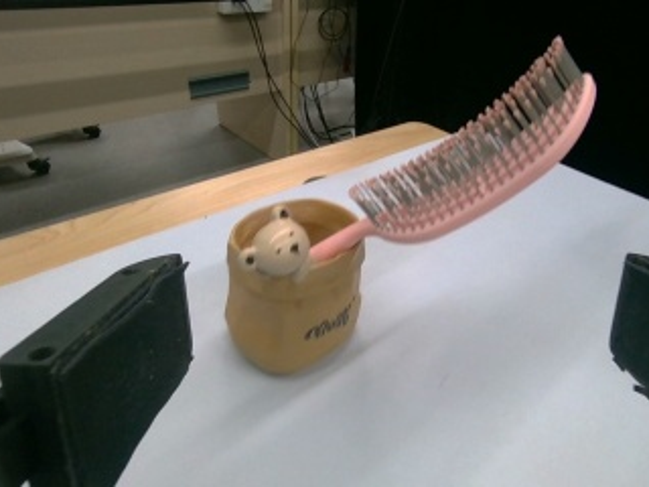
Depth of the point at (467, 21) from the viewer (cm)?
I'd say 121.2 centimeters.

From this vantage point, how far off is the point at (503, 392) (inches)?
10.1 inches or so.

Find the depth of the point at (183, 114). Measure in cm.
About 221.0 centimeters.

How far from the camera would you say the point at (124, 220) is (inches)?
Around 16.6 inches.

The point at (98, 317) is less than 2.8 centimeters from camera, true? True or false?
False.

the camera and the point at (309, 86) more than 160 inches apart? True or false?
False.

